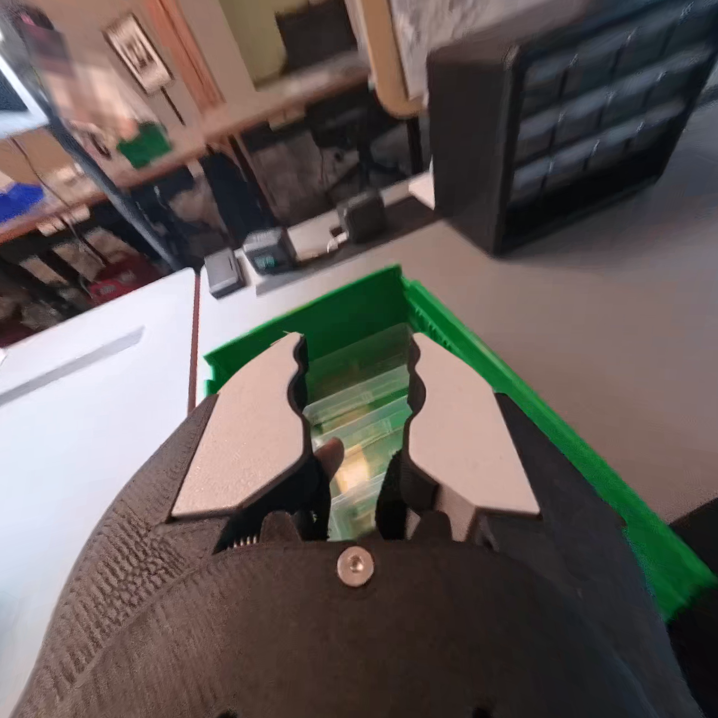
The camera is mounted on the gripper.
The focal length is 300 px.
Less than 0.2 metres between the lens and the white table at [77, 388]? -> No.
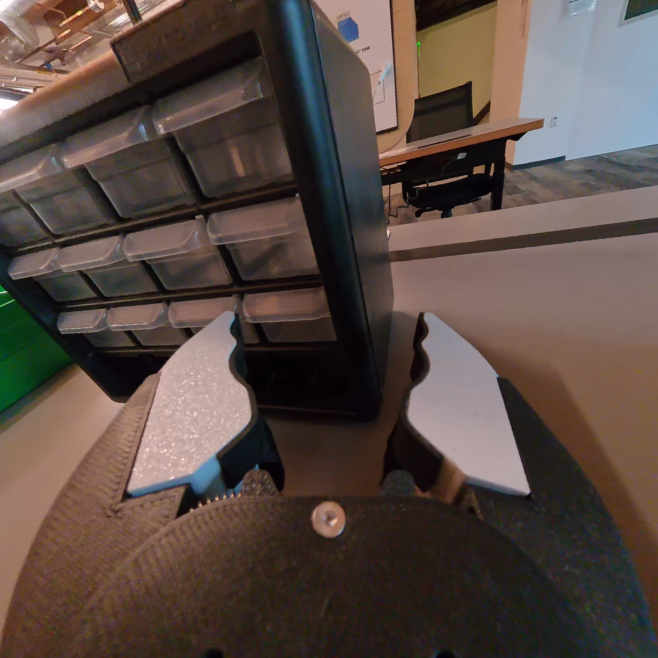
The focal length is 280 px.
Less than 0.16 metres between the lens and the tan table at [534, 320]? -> No.
